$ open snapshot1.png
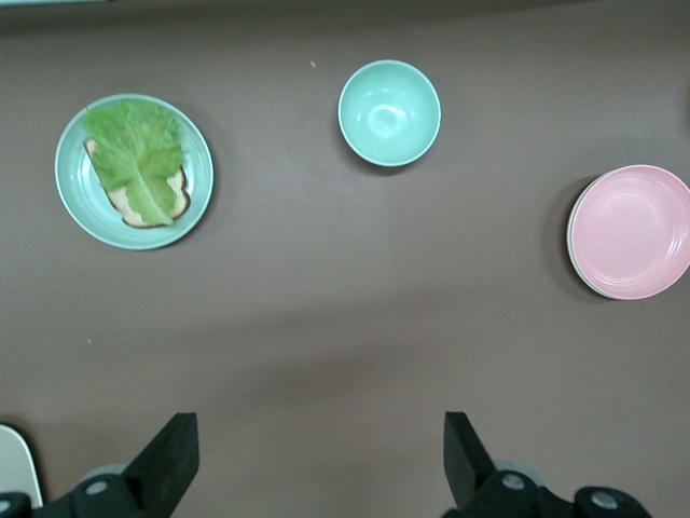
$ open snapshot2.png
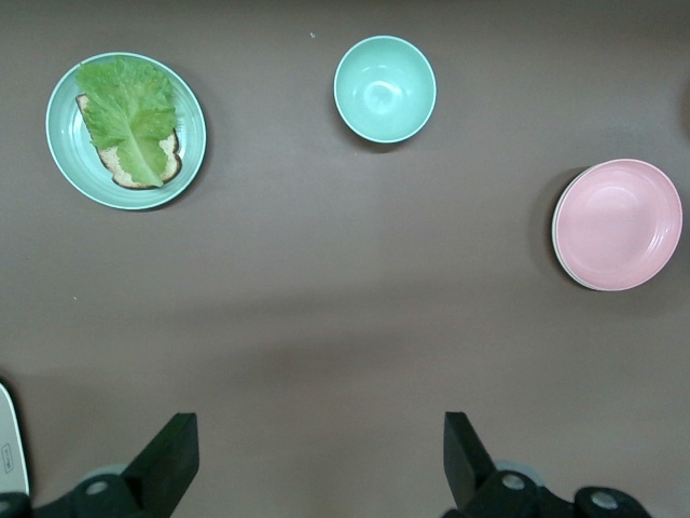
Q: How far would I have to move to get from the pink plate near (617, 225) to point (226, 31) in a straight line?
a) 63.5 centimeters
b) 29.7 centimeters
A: a
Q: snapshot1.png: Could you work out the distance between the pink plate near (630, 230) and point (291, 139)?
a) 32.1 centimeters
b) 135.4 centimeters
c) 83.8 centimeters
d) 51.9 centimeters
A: d
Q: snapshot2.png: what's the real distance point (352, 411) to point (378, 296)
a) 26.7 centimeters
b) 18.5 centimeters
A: b
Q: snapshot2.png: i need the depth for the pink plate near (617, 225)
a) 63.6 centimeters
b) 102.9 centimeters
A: a
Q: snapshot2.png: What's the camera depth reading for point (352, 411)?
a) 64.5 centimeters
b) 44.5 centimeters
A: a
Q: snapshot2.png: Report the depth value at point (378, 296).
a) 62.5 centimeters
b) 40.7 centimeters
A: a
